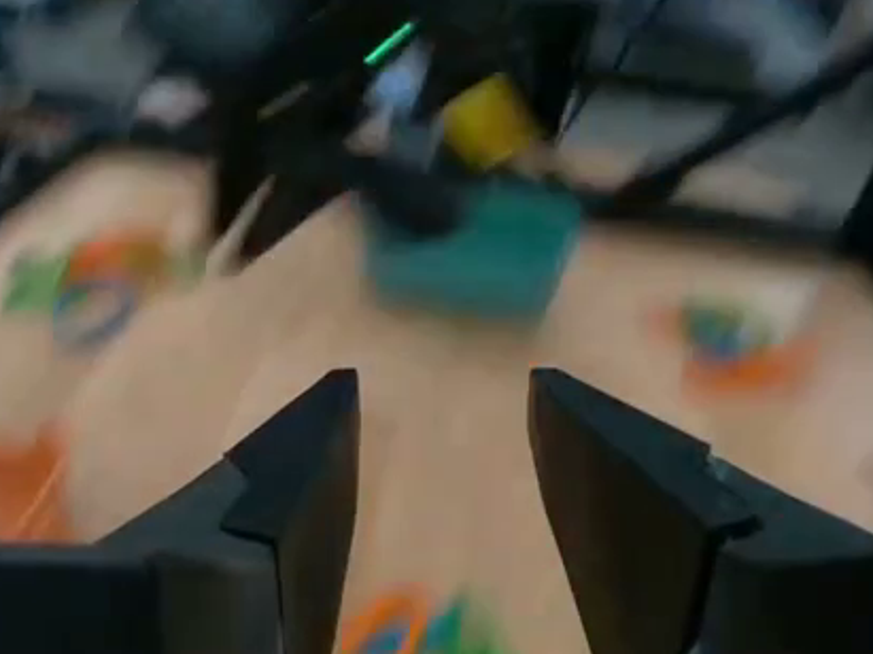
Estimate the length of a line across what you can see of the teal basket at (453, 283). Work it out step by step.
Physical size ≈ 15.2 cm
Opposite edges: (366, 252), (570, 252)
Size in the image = 570 − 366 = 204 px
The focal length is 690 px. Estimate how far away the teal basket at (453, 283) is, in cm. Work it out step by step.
Distance = focal length × physical size ÷ size in the image = 690 × 15.2 ÷ 204 = 51.4 cm
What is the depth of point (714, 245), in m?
0.62
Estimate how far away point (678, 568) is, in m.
0.06
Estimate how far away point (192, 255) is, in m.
0.54
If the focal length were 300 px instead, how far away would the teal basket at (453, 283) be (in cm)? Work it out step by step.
Distance = focal length × physical size ÷ size in the image = 300 × 15.2 ÷ 204 = 22.4 cm
